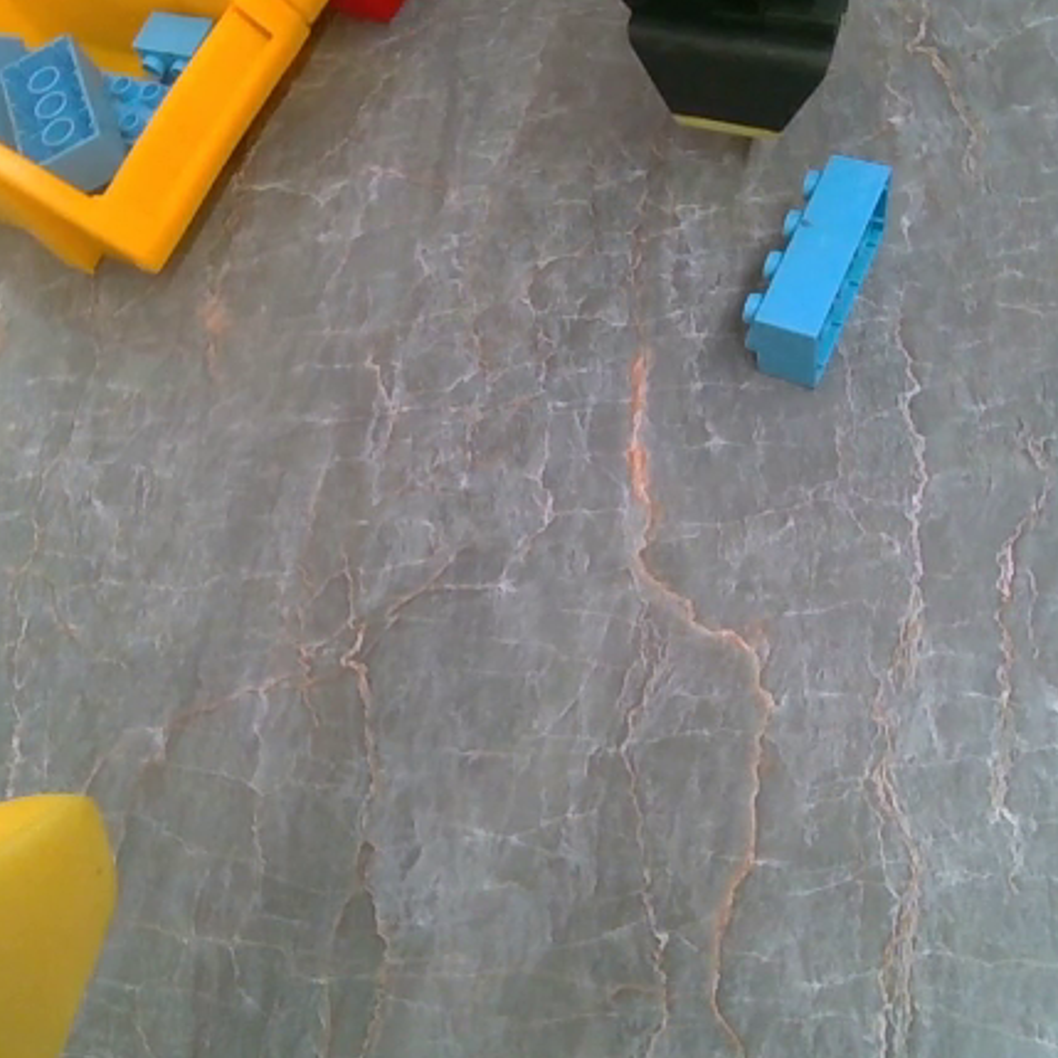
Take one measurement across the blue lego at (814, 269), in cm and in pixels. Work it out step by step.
True size ≈ 7.0 cm
Edge pixels: (768, 373), (862, 161)
Apparent size = √((862 - 768)² + (373 - 161)²) = 232 px
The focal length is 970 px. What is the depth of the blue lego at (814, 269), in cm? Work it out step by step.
Depth = focal length · true size / apparent size = 970 · 7.0 / 232 = 29.3 cm
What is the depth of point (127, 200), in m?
0.343
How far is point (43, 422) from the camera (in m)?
0.367
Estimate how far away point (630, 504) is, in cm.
30.1
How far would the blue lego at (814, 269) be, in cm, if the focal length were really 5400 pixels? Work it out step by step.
Depth = focal length · true size / apparent size = 5400 · 7.0 / 232 = 162.9 cm
